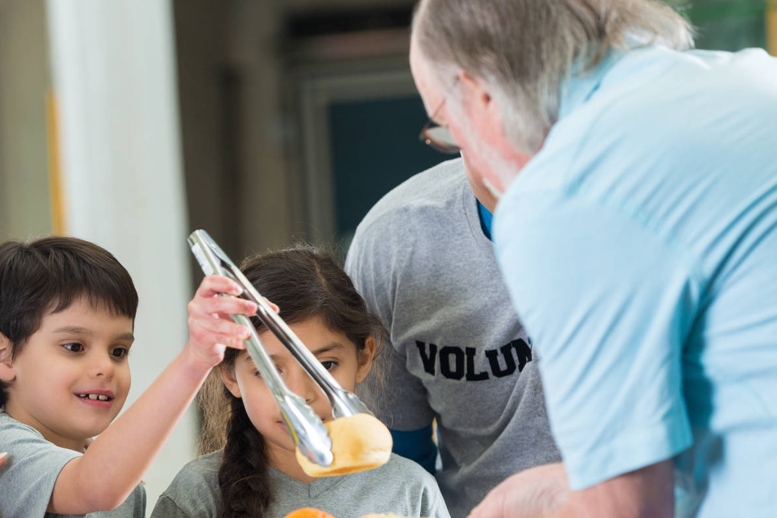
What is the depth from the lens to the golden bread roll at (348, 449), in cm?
302.3
